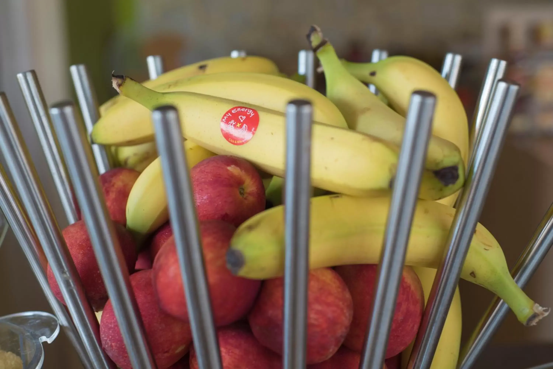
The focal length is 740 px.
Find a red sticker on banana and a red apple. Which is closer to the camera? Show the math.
Red sticker on banana: at (239, 124), depth ~ 44.0 cm
Red apple: at (217, 275), depth ~ 38.2 cm
Comparison: 38.2 < 44.0
Closer: red apple
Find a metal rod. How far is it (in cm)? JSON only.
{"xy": [48, 141], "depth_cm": 49.2}
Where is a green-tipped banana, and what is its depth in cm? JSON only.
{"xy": [267, 142], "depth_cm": 43.8}
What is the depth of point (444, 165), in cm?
40.2
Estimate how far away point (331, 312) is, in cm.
39.2
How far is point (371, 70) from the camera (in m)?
0.588
